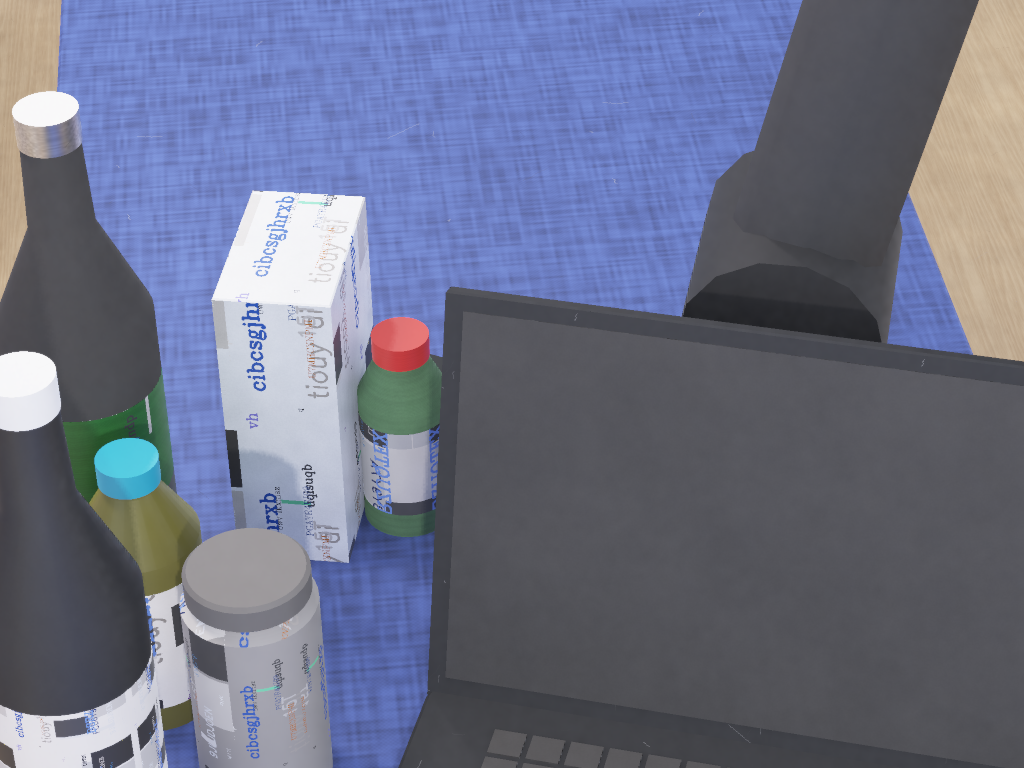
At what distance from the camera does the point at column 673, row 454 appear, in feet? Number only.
4.2

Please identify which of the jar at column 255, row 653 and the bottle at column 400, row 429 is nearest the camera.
jar

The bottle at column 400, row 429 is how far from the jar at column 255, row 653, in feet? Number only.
0.7

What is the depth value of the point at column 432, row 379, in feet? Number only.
4.7

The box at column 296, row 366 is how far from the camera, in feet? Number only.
4.5

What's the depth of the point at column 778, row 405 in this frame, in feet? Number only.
4.2

